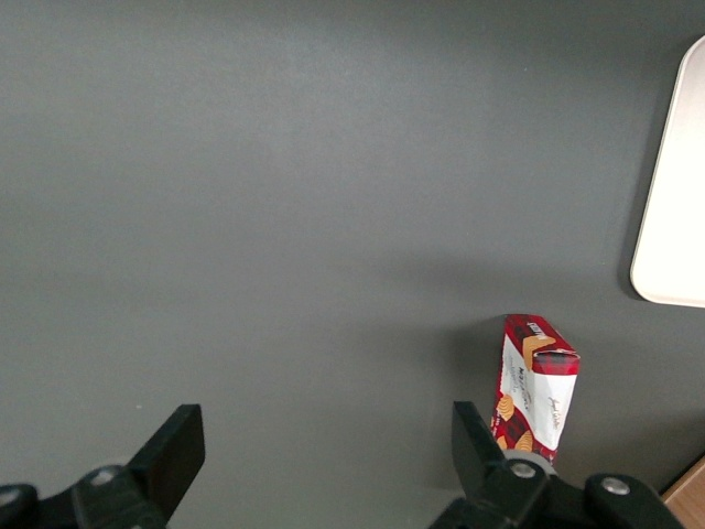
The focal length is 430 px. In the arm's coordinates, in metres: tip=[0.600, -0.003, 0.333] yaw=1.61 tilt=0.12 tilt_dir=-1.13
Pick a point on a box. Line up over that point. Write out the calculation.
Box: pixel (533, 387)
Spot straight below the gripper: (374, 254)
Gap right in the image ~ 0.155 m
Gap up in the image ~ -0.109 m
Image right, in the arm's axes = (cos(yaw), sin(yaw)) = (cos(1.61), sin(1.61)) = (-0.039, 0.999)
Image up, in the arm's axes = (-sin(yaw), cos(yaw)) = (-0.999, -0.039)
Move = gap right * image right + gap up * image up = 0.155 * (-0.039, 0.999) + (-0.109) * (-0.999, -0.039) = (0.103, 0.159) m
Target = tip + move = (0.600, -0.003) + (0.103, 0.159) = (0.703, 0.156) m
Length of the move = sqrt(0.103**2 + 0.159**2) = 0.189 m
Lined up before the move (within 0.02 m)? 0.189 >= 0.02, so no
